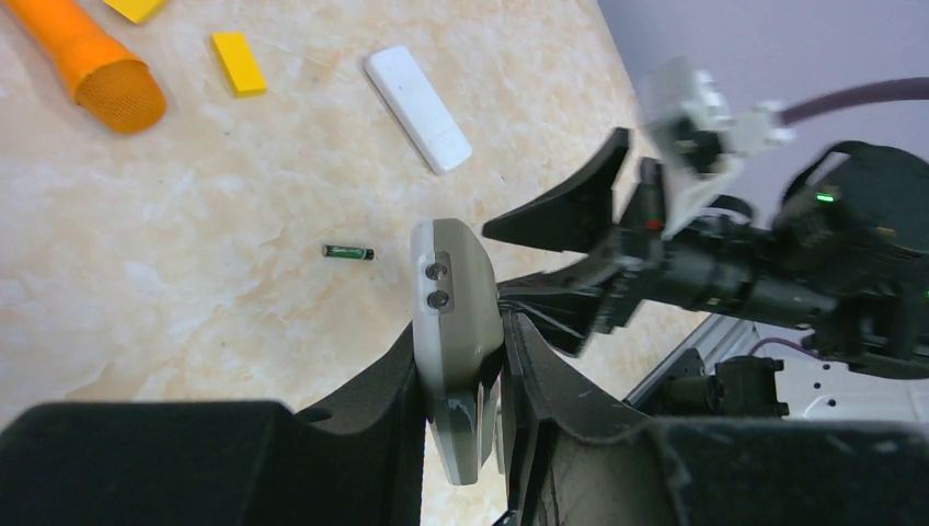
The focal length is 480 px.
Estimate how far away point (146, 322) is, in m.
0.310
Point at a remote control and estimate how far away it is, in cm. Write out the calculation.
Pixel: (419, 109)
Endpoints: (381, 52), (457, 166)
Size in pixels = √((457 - 381)² + (166 - 52)²) = 137 px
Actual size ≈ 13.3 cm
Depth = focal length × actual size / size in pixels = 480 × 13.3 / 137 = 46.6 cm
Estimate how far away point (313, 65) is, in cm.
43.2
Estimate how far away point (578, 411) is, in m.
0.083
